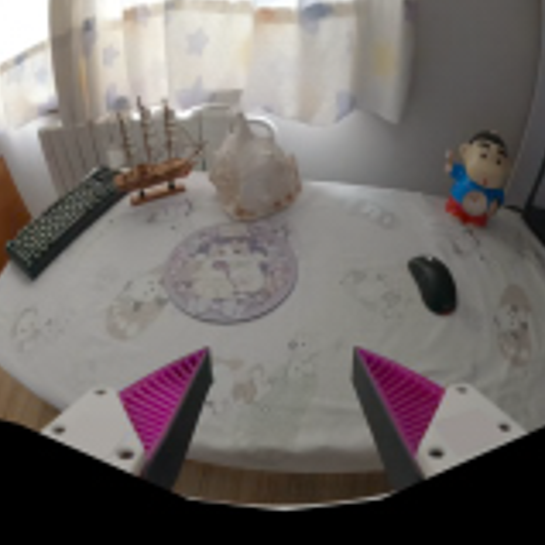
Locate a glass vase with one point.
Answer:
[251, 166]

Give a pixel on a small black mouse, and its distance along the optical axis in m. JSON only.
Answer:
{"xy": [430, 282], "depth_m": 0.450}

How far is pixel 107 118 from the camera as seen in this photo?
0.79 m

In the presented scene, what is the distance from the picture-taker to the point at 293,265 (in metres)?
0.51

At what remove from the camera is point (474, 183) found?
1.689 ft

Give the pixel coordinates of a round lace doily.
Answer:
(231, 275)

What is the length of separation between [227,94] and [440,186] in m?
0.76

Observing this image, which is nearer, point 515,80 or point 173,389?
point 173,389

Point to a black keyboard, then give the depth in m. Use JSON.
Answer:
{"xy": [63, 217], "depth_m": 0.522}

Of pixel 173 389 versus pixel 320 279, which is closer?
pixel 173 389

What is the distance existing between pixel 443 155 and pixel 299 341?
786mm

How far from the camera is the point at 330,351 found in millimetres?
398

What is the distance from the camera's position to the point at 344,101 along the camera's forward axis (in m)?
0.67

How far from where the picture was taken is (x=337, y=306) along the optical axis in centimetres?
45.0

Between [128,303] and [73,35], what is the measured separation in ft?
2.75

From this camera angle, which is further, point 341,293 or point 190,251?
point 190,251

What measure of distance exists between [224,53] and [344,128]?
0.43 metres

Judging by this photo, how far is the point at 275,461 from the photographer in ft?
1.01

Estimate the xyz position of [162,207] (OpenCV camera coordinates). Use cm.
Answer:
(-24.1, -13.7, 61.4)

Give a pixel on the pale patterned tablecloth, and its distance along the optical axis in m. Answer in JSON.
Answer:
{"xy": [313, 320], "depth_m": 0.434}

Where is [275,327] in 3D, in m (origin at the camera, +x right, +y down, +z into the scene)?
(0.004, 0.079, 0.425)

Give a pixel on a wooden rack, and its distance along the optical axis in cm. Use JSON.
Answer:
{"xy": [149, 166], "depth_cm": 57.6}

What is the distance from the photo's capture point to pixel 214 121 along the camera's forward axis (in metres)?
0.77
